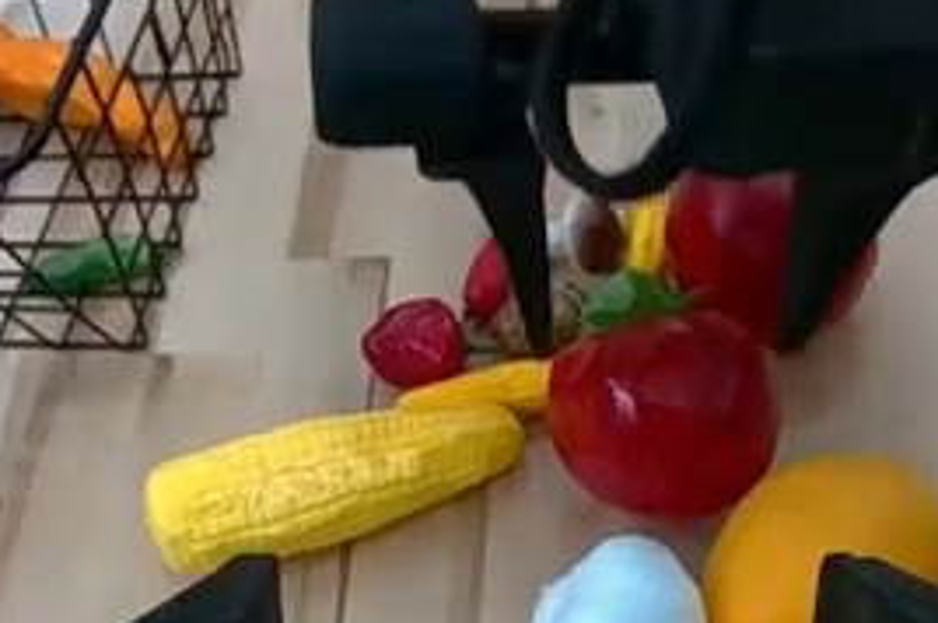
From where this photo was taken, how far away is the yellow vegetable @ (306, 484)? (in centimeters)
34.8

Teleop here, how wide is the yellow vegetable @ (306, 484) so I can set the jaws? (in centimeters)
3.7

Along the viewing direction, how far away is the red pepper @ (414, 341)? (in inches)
15.2

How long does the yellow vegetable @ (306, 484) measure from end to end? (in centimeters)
11.9

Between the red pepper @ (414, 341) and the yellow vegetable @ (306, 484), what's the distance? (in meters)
0.068

